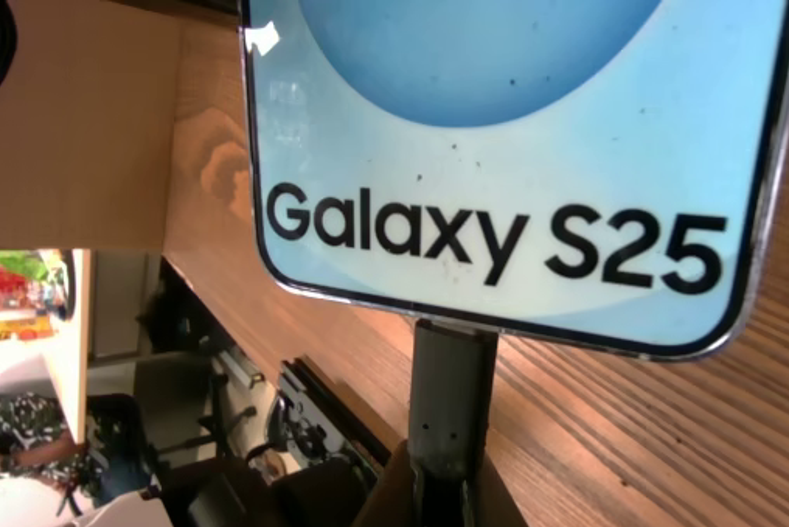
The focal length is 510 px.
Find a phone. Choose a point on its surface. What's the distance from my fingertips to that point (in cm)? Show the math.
Where the fingertips would meet: at (441, 463), depth ≈ 9.5 cm
Phone: at (517, 150), depth ≈ 5.8 cm
Ahead = object depth - fingertip depth = 5.8 - 9.5 = -3.7 cm
Right of the fingertips ≈ 0.9 cm
Down from the fingertips ≈ -5.0 cm
Distance = √(ahead² + right² + down²) = √((-3.7)² + 0.9² + (-5.0)²) = 6.3 cm
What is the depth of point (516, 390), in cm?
31.0
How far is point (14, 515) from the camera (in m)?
2.335
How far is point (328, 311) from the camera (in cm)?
45.0
